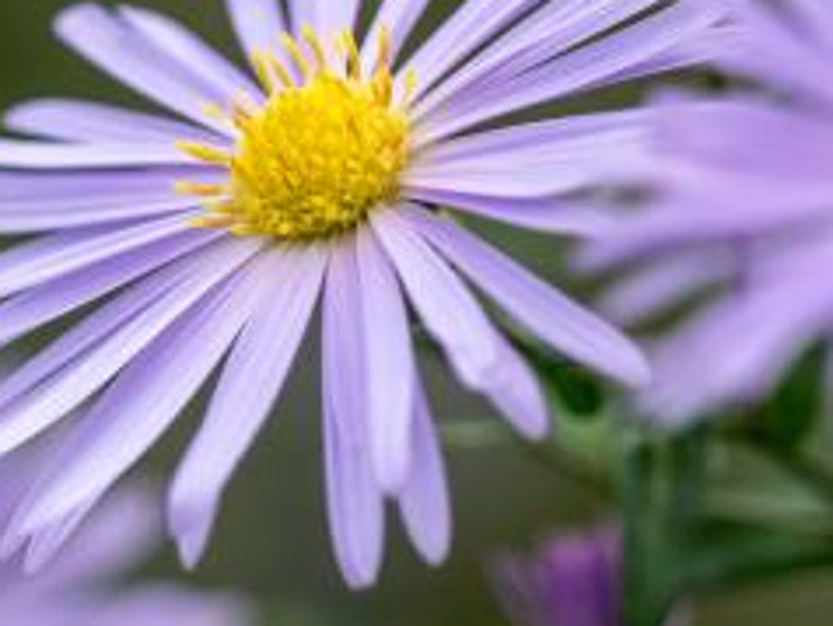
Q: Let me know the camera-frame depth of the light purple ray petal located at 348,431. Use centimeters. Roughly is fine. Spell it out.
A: Nineteen centimetres.
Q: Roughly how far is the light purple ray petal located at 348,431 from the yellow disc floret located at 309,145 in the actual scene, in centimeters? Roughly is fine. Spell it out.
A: Two centimetres.
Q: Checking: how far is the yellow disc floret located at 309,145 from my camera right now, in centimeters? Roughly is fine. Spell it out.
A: Twenty-one centimetres.
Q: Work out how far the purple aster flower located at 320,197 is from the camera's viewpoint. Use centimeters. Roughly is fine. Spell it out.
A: Twenty-one centimetres.
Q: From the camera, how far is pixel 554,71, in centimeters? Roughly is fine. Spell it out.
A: Twenty centimetres.
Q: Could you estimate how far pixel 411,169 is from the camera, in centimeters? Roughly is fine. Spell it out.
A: Twenty-one centimetres.
